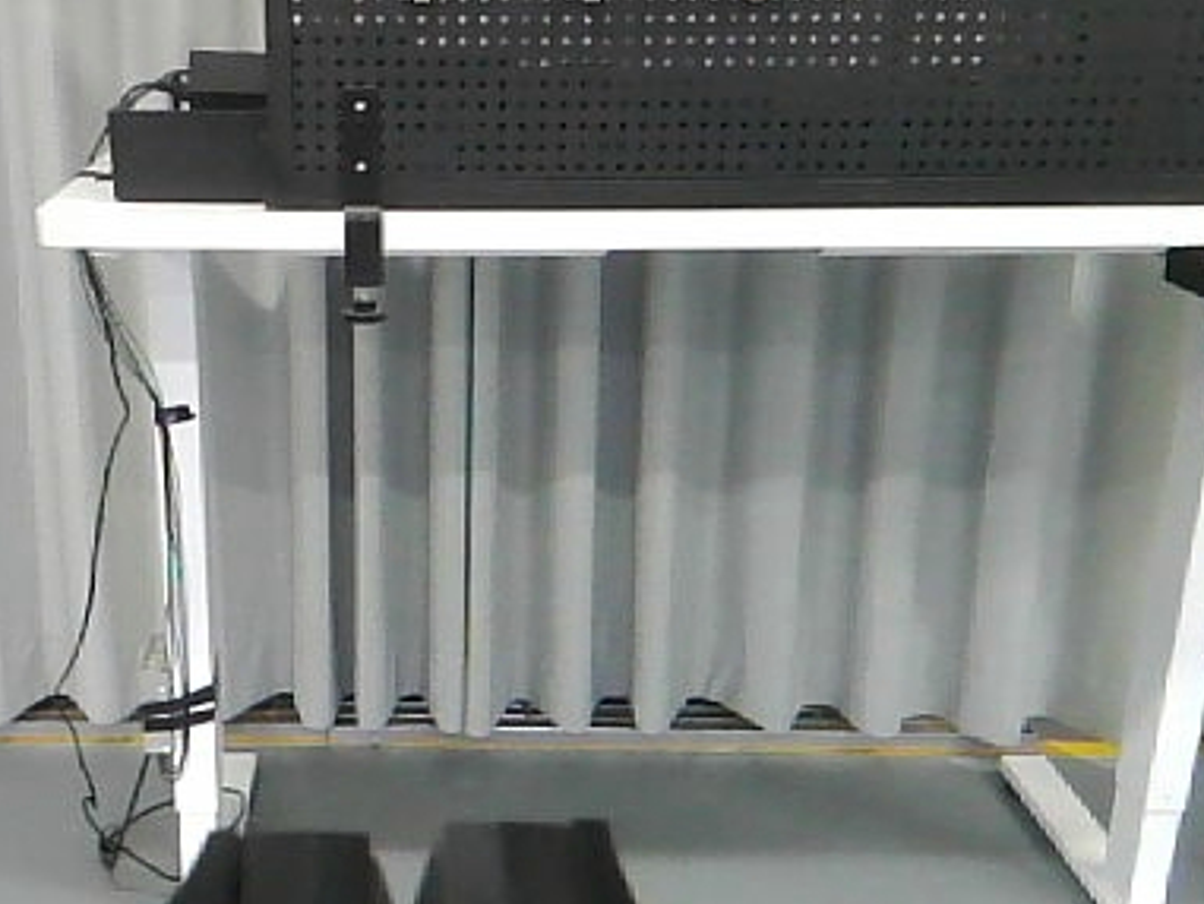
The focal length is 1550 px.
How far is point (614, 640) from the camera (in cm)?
213.5
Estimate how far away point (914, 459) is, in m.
2.02
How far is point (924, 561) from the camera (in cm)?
208.1
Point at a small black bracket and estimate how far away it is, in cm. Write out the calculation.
Location: (358, 99)
Endpoints: (359, 86), (364, 323)
Size in the image = sqrt((364 - 359)^2 + (323 - 86)^2) = 237 px
Real size: about 18.1 cm
Distance from the camera = focal length * real size / size in the image = 1550 * 18.1 / 237 = 118.4 cm
